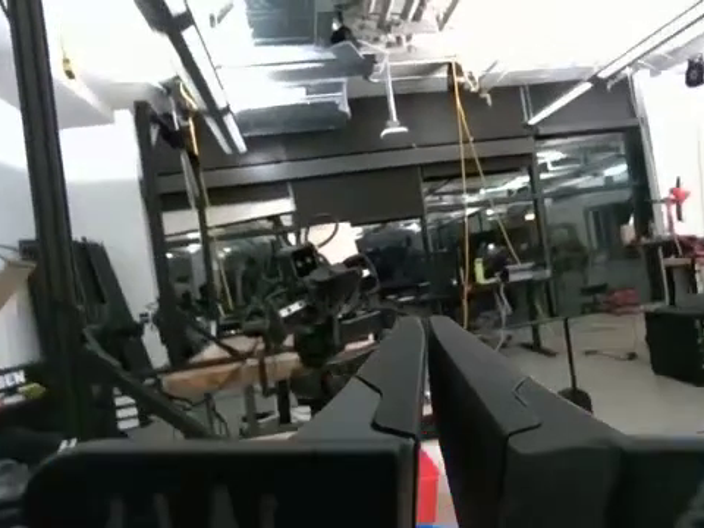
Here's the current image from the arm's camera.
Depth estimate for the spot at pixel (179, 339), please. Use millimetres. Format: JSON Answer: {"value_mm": 2175}
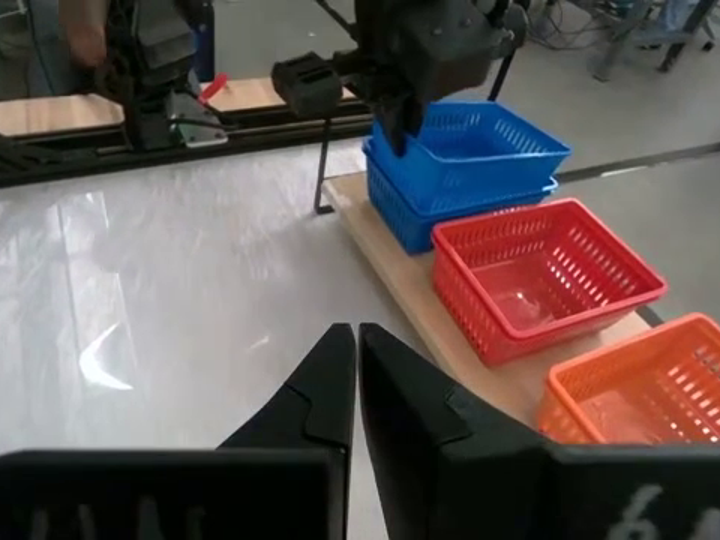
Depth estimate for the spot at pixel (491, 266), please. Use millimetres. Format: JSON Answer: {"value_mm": 460}
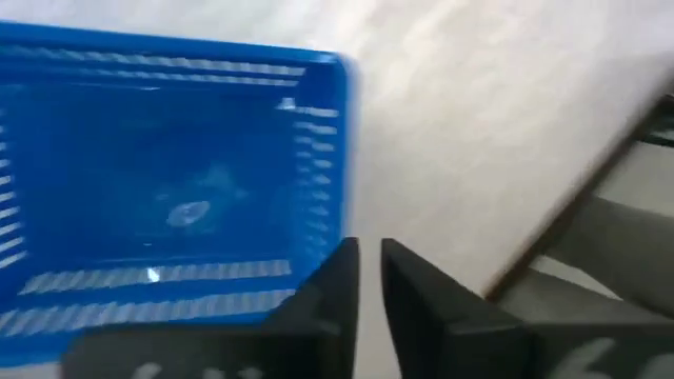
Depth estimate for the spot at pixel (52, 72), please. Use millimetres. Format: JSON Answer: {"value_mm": 146}
